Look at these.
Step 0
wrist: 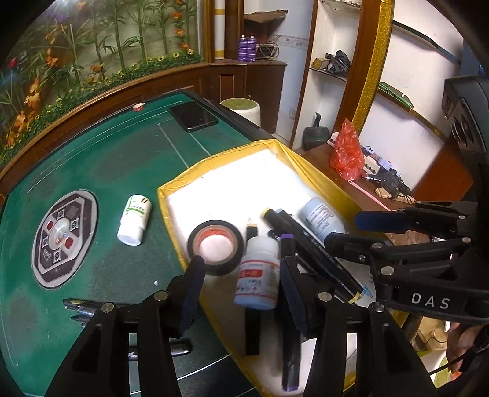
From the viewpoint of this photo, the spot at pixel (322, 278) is 0.172m away.
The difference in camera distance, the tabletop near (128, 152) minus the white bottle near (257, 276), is 0.181m.
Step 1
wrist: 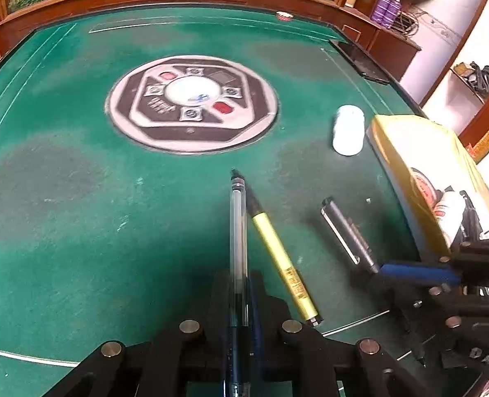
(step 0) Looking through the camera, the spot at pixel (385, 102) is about 0.690m away.
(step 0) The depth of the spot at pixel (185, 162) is 0.300m.
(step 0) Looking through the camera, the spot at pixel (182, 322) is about 0.067m away.
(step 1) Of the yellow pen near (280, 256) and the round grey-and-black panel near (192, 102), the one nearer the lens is the yellow pen.
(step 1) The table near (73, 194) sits 0.170m from the camera.
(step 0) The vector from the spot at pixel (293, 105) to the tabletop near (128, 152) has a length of 1.448m.
